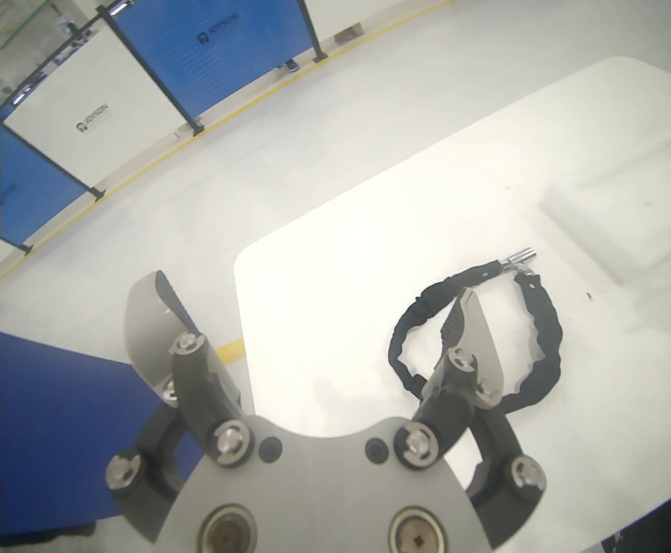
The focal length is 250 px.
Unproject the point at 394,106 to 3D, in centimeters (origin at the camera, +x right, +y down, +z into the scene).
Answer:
(47.7, -117.4, 168.7)

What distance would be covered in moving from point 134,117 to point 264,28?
59.14 inches

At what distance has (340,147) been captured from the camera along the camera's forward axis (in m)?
1.668

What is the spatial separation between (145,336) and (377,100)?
7.196 ft

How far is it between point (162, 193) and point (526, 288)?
8.953 ft

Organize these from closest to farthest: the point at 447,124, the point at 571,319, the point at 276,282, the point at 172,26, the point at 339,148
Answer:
the point at 571,319, the point at 276,282, the point at 447,124, the point at 339,148, the point at 172,26

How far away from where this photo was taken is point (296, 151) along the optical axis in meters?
1.824

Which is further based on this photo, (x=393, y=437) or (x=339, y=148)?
(x=339, y=148)

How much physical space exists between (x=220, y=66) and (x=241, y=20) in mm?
425

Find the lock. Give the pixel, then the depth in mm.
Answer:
[547,335], 285 mm

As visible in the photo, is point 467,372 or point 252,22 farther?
point 252,22

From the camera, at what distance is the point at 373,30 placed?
2.400 meters

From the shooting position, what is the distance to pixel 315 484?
0.054 m

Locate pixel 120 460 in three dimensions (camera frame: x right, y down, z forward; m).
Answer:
(-0.060, 0.053, 0.068)

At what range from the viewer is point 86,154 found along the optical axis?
2434 mm

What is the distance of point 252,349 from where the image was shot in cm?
44.2

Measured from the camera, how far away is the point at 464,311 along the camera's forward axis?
0.342 ft

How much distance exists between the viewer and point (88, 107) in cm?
213.0
